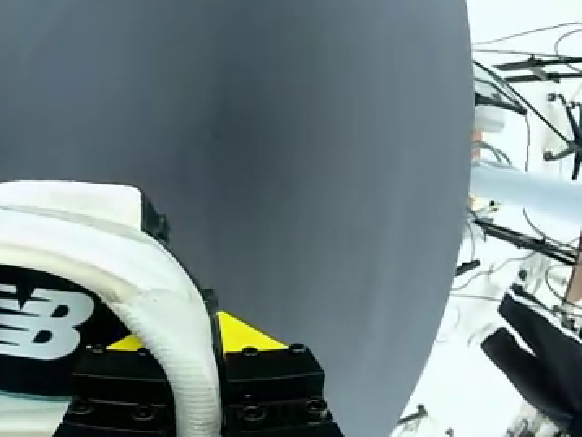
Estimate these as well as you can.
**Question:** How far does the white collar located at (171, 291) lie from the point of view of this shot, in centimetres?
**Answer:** 8.5

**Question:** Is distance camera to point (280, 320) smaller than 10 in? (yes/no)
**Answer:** no

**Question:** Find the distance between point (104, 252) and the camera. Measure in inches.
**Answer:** 3.1

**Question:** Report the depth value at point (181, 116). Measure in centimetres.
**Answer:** 29.0

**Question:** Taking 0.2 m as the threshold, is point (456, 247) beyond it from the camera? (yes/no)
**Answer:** yes

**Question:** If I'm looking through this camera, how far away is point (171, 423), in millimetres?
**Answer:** 70

